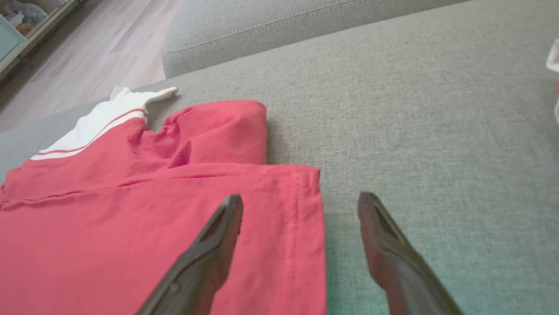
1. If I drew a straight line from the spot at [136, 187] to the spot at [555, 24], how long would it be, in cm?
Roughly 30 centimeters.
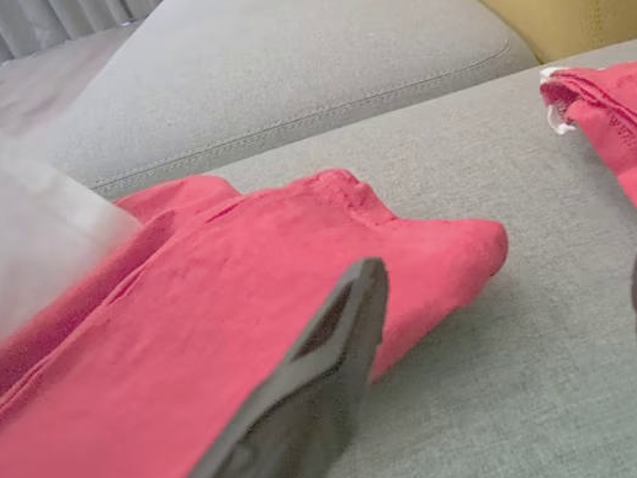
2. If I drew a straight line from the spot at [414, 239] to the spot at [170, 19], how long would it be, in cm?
Roughly 95 centimeters.
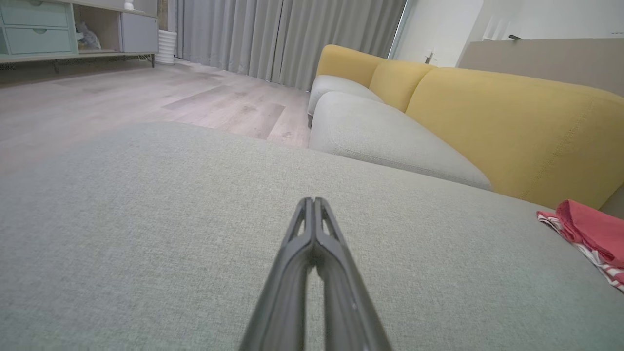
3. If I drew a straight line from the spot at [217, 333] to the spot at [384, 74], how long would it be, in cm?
Roughly 243 centimeters.
